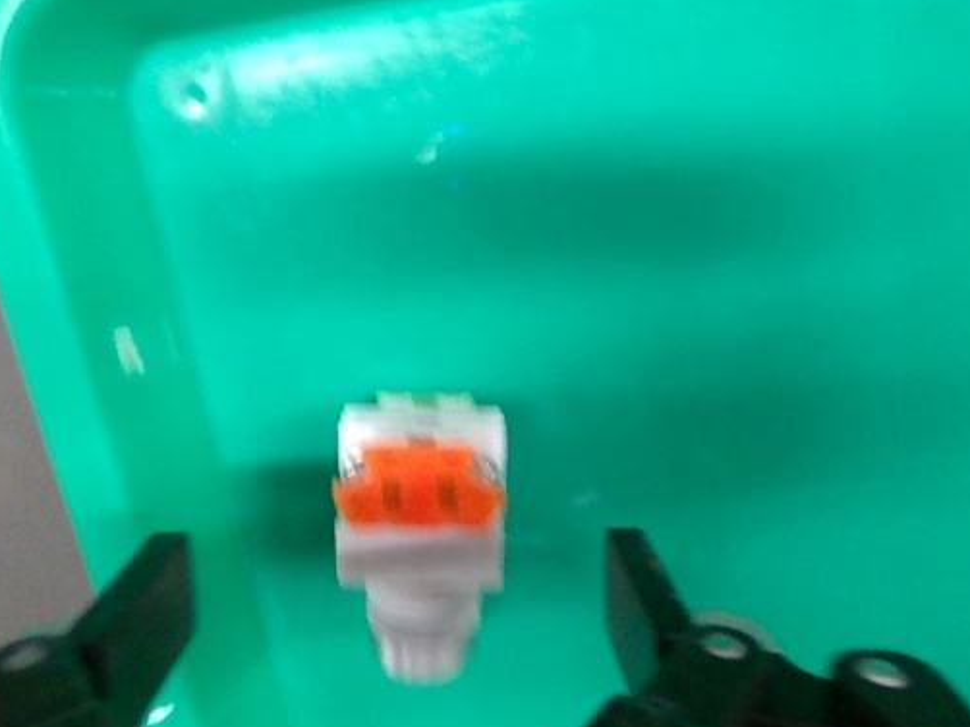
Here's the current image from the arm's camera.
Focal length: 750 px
Query: sideways + vertical offset from gripper axis to the orange block @ <422, 517>
Result: right by 5 millimeters, then up by 16 millimeters
